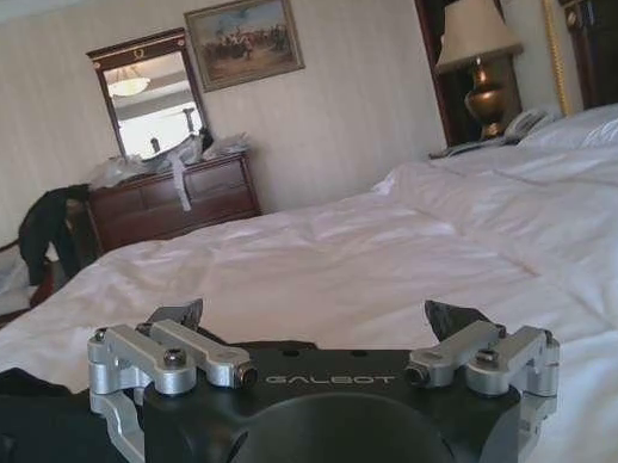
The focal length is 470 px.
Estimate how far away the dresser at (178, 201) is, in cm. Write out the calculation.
Actual size ≈ 113.6 cm
Opposite edges: (93, 223), (251, 183)
Size in pixels = sqrt((251 - 93)^2 + (223 - 183)^2) = 163 px
Depth = focal length * actual size / size in pixels = 470 * 113.6 / 163 = 327.6 cm
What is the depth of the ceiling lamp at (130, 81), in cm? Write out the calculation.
Actual size ≈ 26.8 cm
Opposite edges: (113, 81), (149, 81)
Size in pixels = 149 - 113 = 36 px
Depth = focal length * actual size / size in pixels = 470 * 26.8 / 36 = 349.9 cm
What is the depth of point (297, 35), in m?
3.58
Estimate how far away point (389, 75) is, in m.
3.65
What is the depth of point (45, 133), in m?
3.57
